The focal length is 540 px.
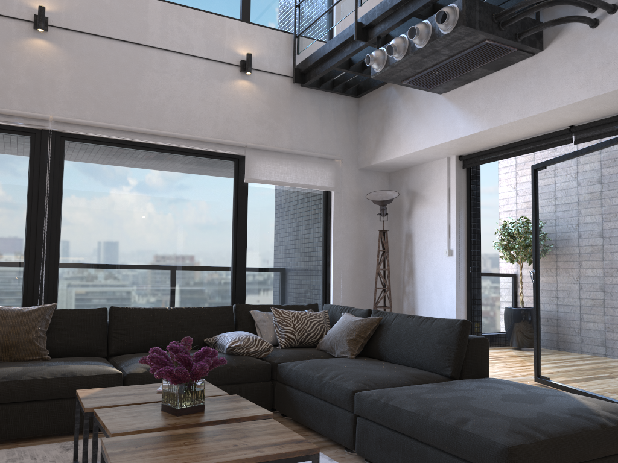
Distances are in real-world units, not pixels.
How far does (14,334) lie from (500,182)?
7.21 m

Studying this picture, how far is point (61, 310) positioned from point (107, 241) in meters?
0.82

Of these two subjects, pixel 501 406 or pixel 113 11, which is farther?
pixel 113 11

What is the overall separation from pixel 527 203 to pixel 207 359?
6931 mm

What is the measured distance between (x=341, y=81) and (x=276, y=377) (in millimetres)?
2993

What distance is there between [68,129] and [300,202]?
7.07 feet

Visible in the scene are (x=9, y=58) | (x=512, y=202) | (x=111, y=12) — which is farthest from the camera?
(x=512, y=202)

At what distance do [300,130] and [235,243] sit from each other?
4.26 ft

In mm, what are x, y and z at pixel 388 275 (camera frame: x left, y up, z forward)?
(-779, -349, 5255)

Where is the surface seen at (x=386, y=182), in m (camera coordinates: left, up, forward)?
(-0.82, 0.61, 5.69)

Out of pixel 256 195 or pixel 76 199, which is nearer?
pixel 76 199

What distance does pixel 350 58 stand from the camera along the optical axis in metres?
4.82

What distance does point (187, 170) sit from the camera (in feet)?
15.6

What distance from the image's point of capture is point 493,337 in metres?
7.70

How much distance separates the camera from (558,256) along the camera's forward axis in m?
4.75

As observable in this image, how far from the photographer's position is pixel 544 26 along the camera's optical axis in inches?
130

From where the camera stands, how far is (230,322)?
14.0ft

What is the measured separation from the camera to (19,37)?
13.5ft

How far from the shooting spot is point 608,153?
13.8ft

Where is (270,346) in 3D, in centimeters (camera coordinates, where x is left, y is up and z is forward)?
(28, -76, 382)

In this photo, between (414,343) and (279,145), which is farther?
(279,145)

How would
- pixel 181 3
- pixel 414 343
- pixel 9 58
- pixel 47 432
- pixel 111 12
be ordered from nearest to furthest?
pixel 47 432 < pixel 414 343 < pixel 9 58 < pixel 111 12 < pixel 181 3

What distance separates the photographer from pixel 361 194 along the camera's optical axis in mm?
5531
